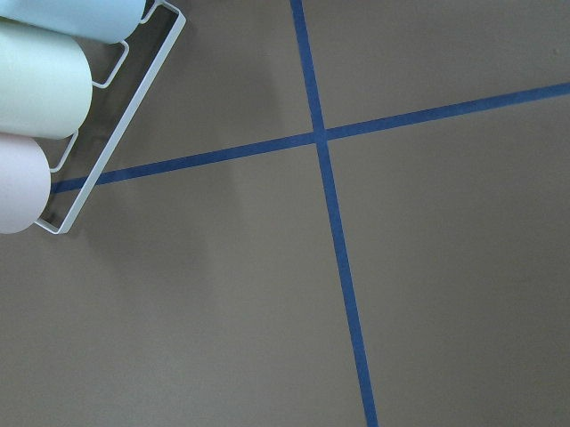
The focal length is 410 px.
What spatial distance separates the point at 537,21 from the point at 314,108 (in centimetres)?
20.0

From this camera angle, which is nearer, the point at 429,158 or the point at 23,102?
the point at 23,102

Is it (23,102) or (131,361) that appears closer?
(23,102)

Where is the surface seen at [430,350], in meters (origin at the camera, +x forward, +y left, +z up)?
(0.358, -0.126, -0.116)

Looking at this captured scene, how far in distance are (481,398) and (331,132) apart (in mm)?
264

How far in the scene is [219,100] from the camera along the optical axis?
1.209ft

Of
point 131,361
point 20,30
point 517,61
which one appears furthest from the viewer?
point 131,361

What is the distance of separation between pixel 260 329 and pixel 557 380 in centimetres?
25.7

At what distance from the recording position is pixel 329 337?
0.365m

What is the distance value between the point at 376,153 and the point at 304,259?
11.2cm

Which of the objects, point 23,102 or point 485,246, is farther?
point 485,246

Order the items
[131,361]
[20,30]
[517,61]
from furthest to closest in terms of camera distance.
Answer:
1. [131,361]
2. [517,61]
3. [20,30]

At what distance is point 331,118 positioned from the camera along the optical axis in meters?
0.362

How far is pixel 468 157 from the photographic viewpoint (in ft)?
1.158

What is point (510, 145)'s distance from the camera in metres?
0.350

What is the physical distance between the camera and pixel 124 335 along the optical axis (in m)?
0.379

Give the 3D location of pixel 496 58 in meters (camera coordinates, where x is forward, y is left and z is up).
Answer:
(0.350, -0.179, 0.134)

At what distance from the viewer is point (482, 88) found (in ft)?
1.152

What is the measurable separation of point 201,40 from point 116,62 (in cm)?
8.0

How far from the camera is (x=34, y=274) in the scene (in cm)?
38.5

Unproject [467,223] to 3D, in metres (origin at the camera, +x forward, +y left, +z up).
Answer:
(0.354, -0.155, -0.007)

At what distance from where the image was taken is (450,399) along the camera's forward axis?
1.173 feet
